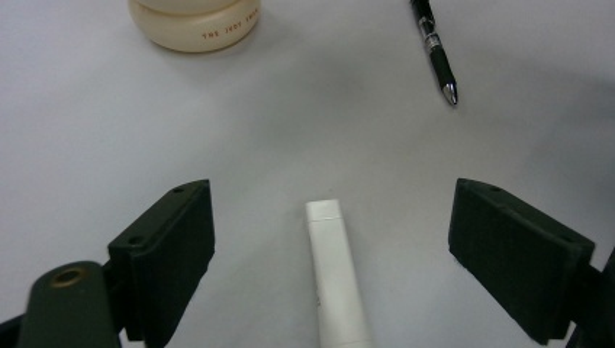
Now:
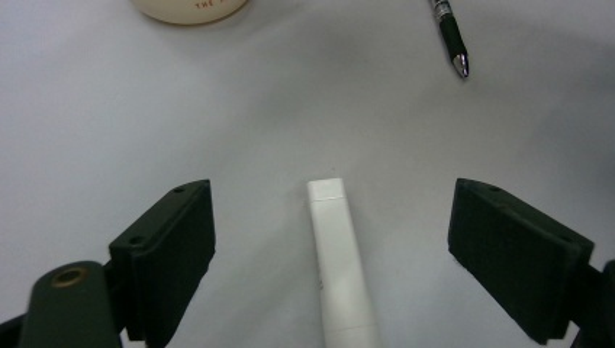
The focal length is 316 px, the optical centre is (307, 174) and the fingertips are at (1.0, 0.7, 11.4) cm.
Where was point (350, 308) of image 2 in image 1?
[347, 322]
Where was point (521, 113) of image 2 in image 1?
[509, 139]
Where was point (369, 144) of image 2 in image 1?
[364, 167]
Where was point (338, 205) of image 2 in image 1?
[335, 225]
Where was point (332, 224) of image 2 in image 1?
[330, 242]
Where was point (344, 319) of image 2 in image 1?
[340, 334]
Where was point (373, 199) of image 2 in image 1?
[368, 219]
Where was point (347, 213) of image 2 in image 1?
[343, 233]
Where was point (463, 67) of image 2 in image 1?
[452, 95]
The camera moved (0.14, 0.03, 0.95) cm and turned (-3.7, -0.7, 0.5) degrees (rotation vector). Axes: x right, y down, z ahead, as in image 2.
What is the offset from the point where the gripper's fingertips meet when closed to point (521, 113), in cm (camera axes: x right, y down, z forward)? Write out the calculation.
In image 1: (509, 139)
Lens distortion: small
Corrected for the turn = (509, 139) rotated by (3.7, 0.7, -0.5) degrees = (516, 116)
Parallax in x = 516 - 521 = -5 px, too small to triangulate
Estimated depth: about 21.4 cm
Right of the camera = (x - centre x) * depth / focal length = (521 - 307) * 21.4 / 316 = 14.5 cm
Down from the camera = (y - centre y) * depth / focal length = (113 - 174) * 21.4 / 316 = -4.1 cm
Offset = (right, down, depth) - fingertips = (14.5, -4.1, 21.4) - (1.0, 0.7, 11.4) = (13.5, -4.8, 10.0) cm
Between the fingers? no
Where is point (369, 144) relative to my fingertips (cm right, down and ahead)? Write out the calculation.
In image 1: (364, 167)
Lens distortion: small
Corrected for the turn = (364, 167) rotated by (3.7, 0.7, -0.5) degrees = (368, 146)
Parallax in y = 146 - 144 = 2 px, too small to triangulate
Estimated depth: about 19.7 cm
Right of the camera = (x - centre x) * depth / focal length = (369 - 307) * 19.7 / 316 = 3.9 cm
Down from the camera = (y - centre y) * depth / focal length = (144 - 174) * 19.7 / 316 = -1.9 cm
Offset = (right, down, depth) - fingertips = (3.9, -1.9, 19.7) - (1.0, 0.7, 11.4) = (2.9, -2.6, 8.3) cm
Between the fingers? no
